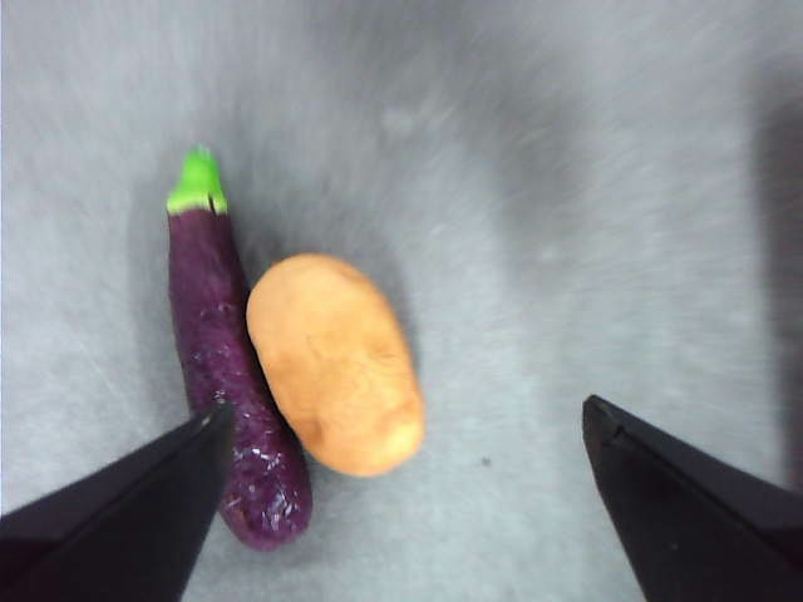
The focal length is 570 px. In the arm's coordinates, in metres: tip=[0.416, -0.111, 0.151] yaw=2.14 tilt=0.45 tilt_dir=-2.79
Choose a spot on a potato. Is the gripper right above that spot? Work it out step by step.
Potato: at (328, 337)
Where the gripper would land: (387, 388)
Error right in the image ≈ -0.023 m
Error up in the image ≈ 0.020 m
Image right, in the arm's axes = (cos(yaw), sin(yaw)) = (cos(2.14), sin(2.14)) = (-0.539, 0.842)
Image up, in the arm's axes = (-sin(yaw), cos(yaw)) = (-0.842, -0.539)
Move = error right × image right + error up × image up = -0.023 × (-0.539, 0.842) + 0.020 × (-0.842, -0.539) = (-0.004, -0.030) m
New position = tip + move = (0.416, -0.111) + (-0.004, -0.030) = (0.412, -0.141) m
Length of the move = √((-0.004)² + (-0.030)²) = 0.030 m
Lined up (within 0.02 m)? 0.030 ≥ 0.02, so no
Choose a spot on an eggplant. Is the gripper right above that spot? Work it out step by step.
Eggplant: at (266, 504)
Where the gripper would land: (387, 388)
Error right in the image ≈ -0.048 m
Error up in the image ≈ -0.047 m
Image right, in the arm's axes = (cos(yaw), sin(yaw)) = (cos(2.14), sin(2.14)) = (-0.539, 0.842)
Image up, in the arm's axes = (-sin(yaw), cos(yaw)) = (-0.842, -0.539)
Move = error right × image right + error up × image up = -0.048 × (-0.539, 0.842) + (-0.047) × (-0.842, -0.539) = (0.065, -0.015) m
New position = tip + move = (0.416, -0.111) + (0.065, -0.015) = (0.481, -0.126) m
Length of the move = √(0.065² + (-0.015)²) = 0.067 m
Lined up (within 0.02 m)? 0.067 ≥ 0.02, so no
